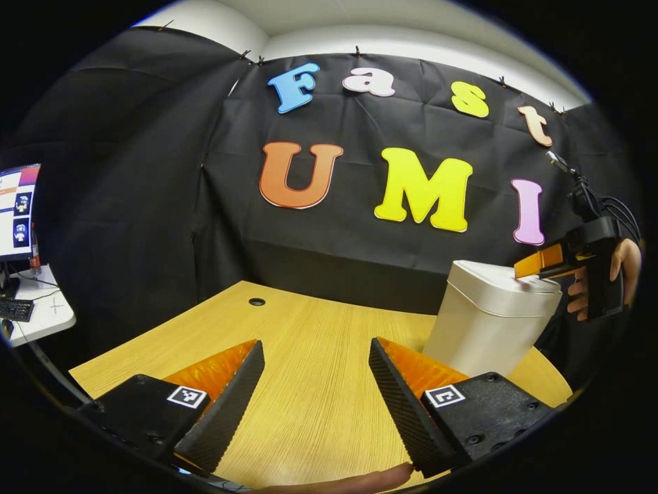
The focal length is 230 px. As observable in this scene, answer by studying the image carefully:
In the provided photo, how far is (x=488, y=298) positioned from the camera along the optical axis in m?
0.243

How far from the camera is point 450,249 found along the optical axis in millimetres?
686

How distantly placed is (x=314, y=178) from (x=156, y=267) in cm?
67.4

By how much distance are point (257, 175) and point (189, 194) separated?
28.0cm

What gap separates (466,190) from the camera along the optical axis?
2.165ft

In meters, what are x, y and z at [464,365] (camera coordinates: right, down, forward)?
(0.216, 0.208, 0.256)

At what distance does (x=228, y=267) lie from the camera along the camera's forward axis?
78.2 cm

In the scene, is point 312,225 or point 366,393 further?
point 312,225

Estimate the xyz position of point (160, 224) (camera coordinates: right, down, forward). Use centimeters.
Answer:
(-58.9, -9.7, 61.5)

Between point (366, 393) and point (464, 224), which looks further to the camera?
point (464, 224)

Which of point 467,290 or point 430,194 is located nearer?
point 467,290

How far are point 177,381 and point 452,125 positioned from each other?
3.318 ft

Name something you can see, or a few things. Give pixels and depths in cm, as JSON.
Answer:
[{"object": "wooden desk", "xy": [295, 357], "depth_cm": 41.0}, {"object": "garbage bin", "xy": [486, 323], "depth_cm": 24.0}]

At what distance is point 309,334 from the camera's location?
51.1 centimetres

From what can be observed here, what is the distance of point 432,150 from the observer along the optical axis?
0.670m

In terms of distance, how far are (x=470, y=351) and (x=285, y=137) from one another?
2.835 feet

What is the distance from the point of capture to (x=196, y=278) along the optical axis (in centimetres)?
79.8

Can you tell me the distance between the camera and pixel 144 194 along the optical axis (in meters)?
0.530
